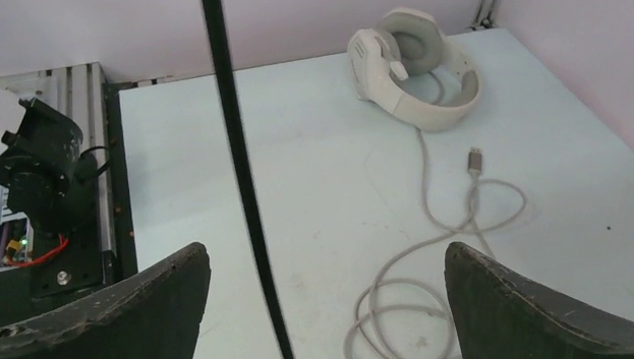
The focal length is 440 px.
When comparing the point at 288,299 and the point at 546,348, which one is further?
the point at 288,299

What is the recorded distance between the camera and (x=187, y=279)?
125mm

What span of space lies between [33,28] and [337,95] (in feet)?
1.509

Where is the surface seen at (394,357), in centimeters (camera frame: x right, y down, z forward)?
(7.8, 18.0, 43.3)

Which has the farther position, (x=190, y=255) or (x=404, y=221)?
(x=404, y=221)

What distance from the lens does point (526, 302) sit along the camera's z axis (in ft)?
0.287

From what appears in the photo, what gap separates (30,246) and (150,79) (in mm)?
374

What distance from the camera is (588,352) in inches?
2.50

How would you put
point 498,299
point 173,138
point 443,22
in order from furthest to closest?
point 443,22 → point 173,138 → point 498,299

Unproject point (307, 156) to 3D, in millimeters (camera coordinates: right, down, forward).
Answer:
(-12, -32, 608)

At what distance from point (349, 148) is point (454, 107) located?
0.156 metres

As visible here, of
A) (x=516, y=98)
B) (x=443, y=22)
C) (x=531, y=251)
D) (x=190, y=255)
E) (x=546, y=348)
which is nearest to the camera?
(x=546, y=348)

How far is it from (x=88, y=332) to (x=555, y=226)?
1.904 feet

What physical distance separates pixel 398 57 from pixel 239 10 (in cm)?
28.9

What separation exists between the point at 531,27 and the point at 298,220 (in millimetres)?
577

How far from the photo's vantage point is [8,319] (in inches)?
17.34

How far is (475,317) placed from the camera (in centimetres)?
11.5

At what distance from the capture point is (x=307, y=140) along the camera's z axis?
0.626 m

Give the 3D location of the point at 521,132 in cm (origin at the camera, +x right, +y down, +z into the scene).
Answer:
(30.8, -7.0, 65.3)

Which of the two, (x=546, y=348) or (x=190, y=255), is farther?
(x=190, y=255)

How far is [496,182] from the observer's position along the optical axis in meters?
0.588

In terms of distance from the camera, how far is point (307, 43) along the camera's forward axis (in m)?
0.824

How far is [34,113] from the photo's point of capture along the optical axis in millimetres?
427
